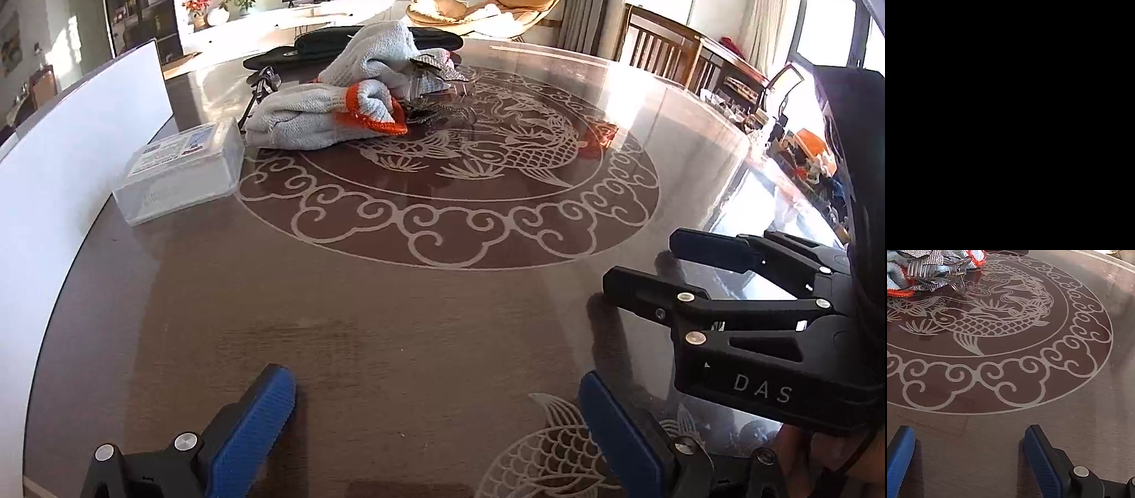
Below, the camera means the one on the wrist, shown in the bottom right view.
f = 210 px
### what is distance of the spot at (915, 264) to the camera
18.6 centimeters.

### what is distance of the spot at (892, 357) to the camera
15.3 centimeters.

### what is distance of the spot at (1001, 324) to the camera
19.6 centimeters.

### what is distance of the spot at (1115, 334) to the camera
21.8 centimeters.

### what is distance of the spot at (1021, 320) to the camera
20.4 centimeters.

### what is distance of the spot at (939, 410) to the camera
13.1 centimeters.

